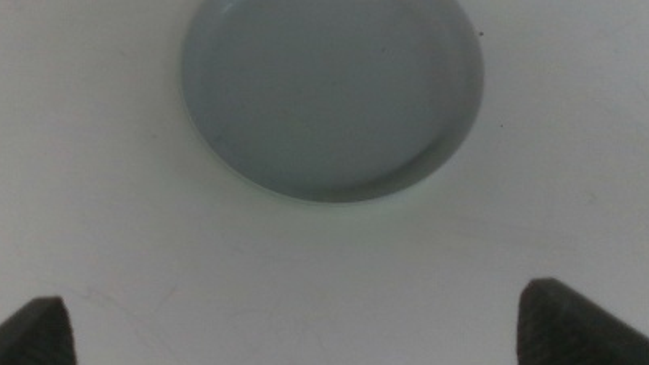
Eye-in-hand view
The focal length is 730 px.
Next, the distance between the spot at <183, 351> and the spot at <535, 317>. (in cm) Don't use digits. Answer: thirty-one centimetres
Who is nearer to the camera, the spot at <180, 298> or the spot at <535, 317>? Answer: the spot at <535, 317>
Tell me the distance between the spot at <508, 47> and the spot at <180, 298>. (in cm) Don't use digits. Answer: twenty-seven centimetres
What's the depth of the spot at <20, 299> in this frame in cm? Don't use digits. Answer: forty centimetres
Which is the closer of the two, the spot at <183, 351> or the spot at <508, 47>? Answer: the spot at <183, 351>
What depth would a depth sensor at the camera report for the spot at <145, 327> in cm? Don't use digits. Answer: forty centimetres
Measure the straight-line distance from the spot at <20, 299> to the spot at <12, 185>. (in cm) Don't use digits. Answer: seven centimetres
